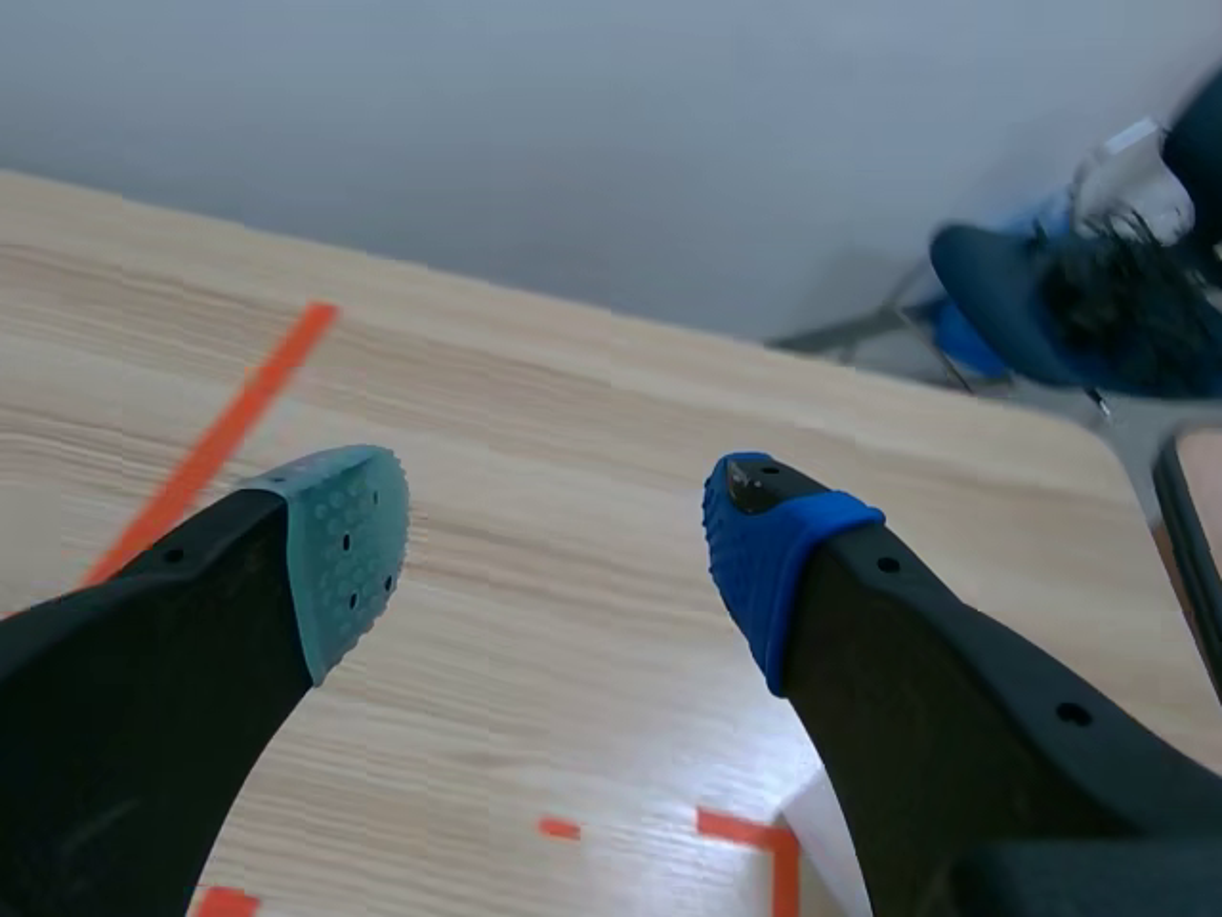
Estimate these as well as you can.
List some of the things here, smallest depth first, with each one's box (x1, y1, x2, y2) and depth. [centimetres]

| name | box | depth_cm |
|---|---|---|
| blue plastic object | [703, 453, 886, 697] | 11.9 |
| blue plastic object | [241, 445, 409, 686] | 12.2 |
| dark blue chair | [930, 71, 1222, 409] | 134.4 |
| white object | [1071, 118, 1193, 245] | 149.6 |
| blue plastic object | [934, 300, 1008, 378] | 156.0 |

